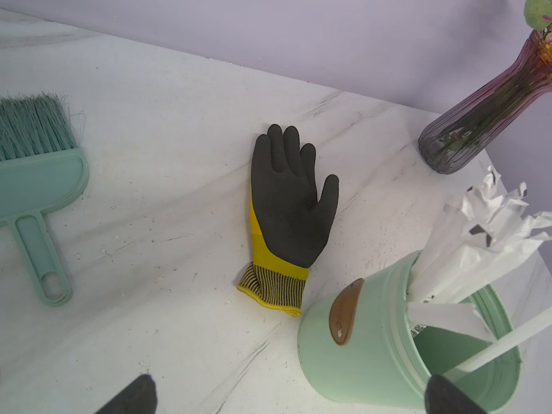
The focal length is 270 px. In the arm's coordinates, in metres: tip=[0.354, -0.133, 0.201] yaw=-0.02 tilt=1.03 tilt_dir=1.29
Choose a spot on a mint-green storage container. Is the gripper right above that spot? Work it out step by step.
Mint-green storage container: at (378, 370)
Spot straight below the gripper: (213, 394)
Gap right in the image ≈ 0.093 m
Gap up in the image ≈ 0.013 m
Image right, in the arm's axes = (cos(yaw), sin(yaw)) = (cos(-0.02), sin(-0.02)) = (1.000, -0.020)
Image up, in the arm's axes = (-sin(yaw), cos(yaw)) = (0.020, 1.000)
Move = gap right × image right + gap up × image up = 0.093 × (1.000, -0.020) + 0.013 × (0.020, 1.000) = (0.093, 0.011) m
Goal = tip + move = (0.354, -0.133) + (0.093, 0.011) = (0.447, -0.122) m
Length of the move = √(0.093² + 0.011²) = 0.094 m
Lined up (within 0.02 m)? 0.094 ≥ 0.02, so no
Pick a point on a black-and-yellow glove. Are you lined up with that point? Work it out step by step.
Black-and-yellow glove: at (290, 219)
Spot straight below the gripper: (213, 394)
Gap right in the image ≈ 0.064 m
Gap up in the image ≈ 0.174 m
Image right, in the arm's axes = (cos(yaw), sin(yaw)) = (cos(-0.02), sin(-0.02)) = (1.000, -0.020)
Image up, in the arm's axes = (-sin(yaw), cos(yaw)) = (0.020, 1.000)
Move = gap right × image right + gap up × image up = 0.064 × (1.000, -0.020) + 0.174 × (0.020, 1.000) = (0.067, 0.173) m
Goal = tip + move = (0.354, -0.133) + (0.067, 0.173) = (0.421, 0.040) m
Length of the move = √(0.067² + 0.173²) = 0.186 m
Lined up (within 0.02 m)? 0.186 ≥ 0.02, so no
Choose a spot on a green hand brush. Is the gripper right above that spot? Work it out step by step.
Green hand brush: at (1, 169)
Spot straight below the gripper: (213, 394)
Gap right in the image ≈ -0.204 m
Gap up in the image ≈ 0.160 m
Image right, in the arm's axes = (cos(yaw), sin(yaw)) = (cos(-0.02), sin(-0.02)) = (1.000, -0.020)
Image up, in the arm's axes = (-sin(yaw), cos(yaw)) = (0.020, 1.000)
Move = gap right × image right + gap up × image up = -0.204 × (1.000, -0.020) + 0.160 × (0.020, 1.000) = (-0.201, 0.164) m
Goal = tip + move = (0.354, -0.133) + (-0.201, 0.164) = (0.153, 0.031) m
Length of the move = √((-0.201)² + 0.164²) = 0.259 m
Lined up (within 0.02 m)? 0.259 ≥ 0.02, so no
